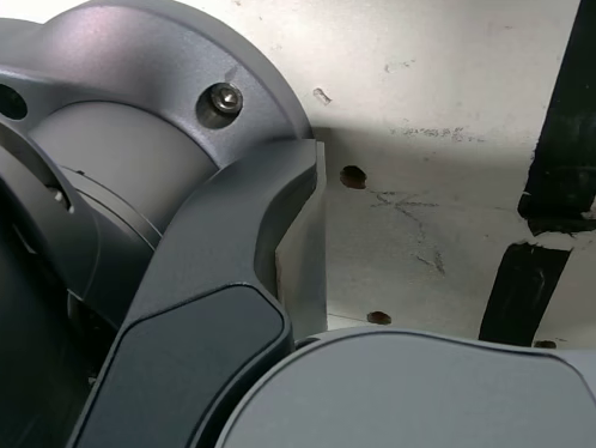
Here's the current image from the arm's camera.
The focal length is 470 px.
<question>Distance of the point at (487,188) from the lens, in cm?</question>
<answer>13.6cm</answer>
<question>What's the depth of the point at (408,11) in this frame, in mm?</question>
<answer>110mm</answer>
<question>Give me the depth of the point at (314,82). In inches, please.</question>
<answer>5.1in</answer>
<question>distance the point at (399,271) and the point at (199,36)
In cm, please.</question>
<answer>10.3cm</answer>
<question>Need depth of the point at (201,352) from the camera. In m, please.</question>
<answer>0.067m</answer>
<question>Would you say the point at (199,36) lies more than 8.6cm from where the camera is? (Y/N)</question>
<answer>Y</answer>
